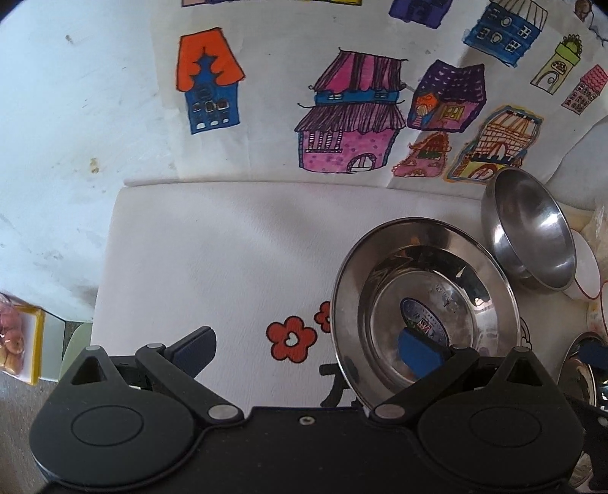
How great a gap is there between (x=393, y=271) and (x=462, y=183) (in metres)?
0.126

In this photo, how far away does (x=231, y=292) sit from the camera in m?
0.187

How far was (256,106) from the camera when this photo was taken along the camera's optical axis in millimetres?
166

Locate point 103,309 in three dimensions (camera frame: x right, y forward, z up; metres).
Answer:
(-0.149, 0.168, -0.035)

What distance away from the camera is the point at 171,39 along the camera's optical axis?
110 mm

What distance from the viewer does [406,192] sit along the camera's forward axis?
0.795ft

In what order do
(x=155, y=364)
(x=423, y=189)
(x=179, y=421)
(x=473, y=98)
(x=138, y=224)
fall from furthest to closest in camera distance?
(x=423, y=189) → (x=138, y=224) → (x=473, y=98) → (x=155, y=364) → (x=179, y=421)

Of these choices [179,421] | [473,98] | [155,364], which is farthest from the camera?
[473,98]

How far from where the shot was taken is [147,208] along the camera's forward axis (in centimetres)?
20.4

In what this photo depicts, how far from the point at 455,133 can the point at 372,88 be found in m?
0.083

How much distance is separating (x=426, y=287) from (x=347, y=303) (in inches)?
2.89

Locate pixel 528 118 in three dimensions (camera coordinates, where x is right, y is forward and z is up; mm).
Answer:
(187, 161, 120)

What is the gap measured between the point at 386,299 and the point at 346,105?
0.451 feet

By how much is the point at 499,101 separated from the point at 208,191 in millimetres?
244

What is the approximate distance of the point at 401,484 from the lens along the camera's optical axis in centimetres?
3.7

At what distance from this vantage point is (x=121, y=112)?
14.8 cm

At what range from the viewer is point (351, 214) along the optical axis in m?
0.224

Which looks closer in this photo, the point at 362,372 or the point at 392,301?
the point at 362,372

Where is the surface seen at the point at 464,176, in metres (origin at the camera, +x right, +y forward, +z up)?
(0.148, 0.230, 0.080)

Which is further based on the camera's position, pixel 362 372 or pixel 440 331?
pixel 440 331

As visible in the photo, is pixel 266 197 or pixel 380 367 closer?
pixel 380 367

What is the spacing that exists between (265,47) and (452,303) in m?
0.221

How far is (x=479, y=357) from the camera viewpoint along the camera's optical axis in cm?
8.5
